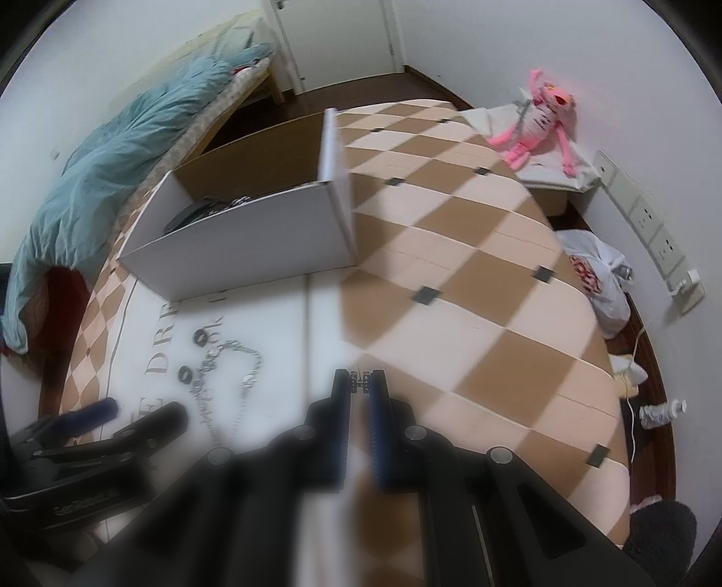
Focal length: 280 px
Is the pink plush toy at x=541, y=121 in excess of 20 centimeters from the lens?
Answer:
Yes
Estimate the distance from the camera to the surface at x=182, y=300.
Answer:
21.2 centimeters
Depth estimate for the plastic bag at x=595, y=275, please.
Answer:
40.0 centimeters
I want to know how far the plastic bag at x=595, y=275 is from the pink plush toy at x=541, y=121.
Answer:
45.1 centimeters
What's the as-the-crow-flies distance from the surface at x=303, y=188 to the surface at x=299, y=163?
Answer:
12.9 centimeters
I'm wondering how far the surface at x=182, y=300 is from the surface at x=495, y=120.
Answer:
97.5 centimeters
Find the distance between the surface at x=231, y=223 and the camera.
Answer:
14.5 centimeters
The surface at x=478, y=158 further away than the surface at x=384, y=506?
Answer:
Yes
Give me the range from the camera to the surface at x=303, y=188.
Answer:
13.1 centimeters
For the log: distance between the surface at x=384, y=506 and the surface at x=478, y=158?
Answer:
29.1 centimeters
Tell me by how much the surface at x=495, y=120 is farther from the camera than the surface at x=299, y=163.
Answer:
44.6 centimeters
